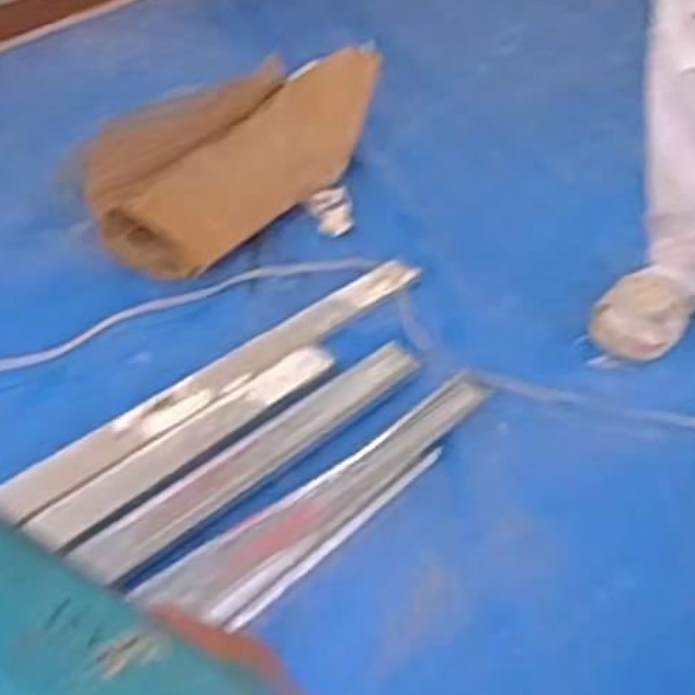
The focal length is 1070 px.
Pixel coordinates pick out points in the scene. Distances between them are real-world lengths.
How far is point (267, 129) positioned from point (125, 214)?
0.947 feet

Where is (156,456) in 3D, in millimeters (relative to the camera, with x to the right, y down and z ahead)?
(-212, 120, 1181)

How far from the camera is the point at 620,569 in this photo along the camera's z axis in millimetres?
1100

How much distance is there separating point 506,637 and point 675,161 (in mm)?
670

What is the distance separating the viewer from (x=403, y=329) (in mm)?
1410

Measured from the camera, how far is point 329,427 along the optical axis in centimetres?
124.9

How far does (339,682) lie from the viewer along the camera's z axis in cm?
98.2

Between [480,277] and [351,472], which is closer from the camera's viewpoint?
[351,472]

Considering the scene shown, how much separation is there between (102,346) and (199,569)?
43.5 centimetres

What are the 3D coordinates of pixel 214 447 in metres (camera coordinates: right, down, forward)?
(-0.153, 0.112, 1.217)

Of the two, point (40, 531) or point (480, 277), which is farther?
point (480, 277)

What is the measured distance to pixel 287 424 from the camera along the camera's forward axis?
1253 mm

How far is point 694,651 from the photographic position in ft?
3.342

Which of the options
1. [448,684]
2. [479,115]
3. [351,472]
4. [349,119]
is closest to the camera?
[448,684]

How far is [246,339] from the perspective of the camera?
1417mm

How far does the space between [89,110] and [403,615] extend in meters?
1.103

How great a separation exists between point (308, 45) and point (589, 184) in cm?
63.1

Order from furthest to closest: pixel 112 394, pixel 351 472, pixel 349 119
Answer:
pixel 349 119 → pixel 112 394 → pixel 351 472

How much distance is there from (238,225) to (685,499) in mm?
697

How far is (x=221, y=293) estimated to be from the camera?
4.752 ft

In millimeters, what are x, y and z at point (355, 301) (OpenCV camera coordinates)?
(9, -64, 1467)

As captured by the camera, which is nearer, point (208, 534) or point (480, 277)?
point (208, 534)

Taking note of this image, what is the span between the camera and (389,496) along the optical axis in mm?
1170
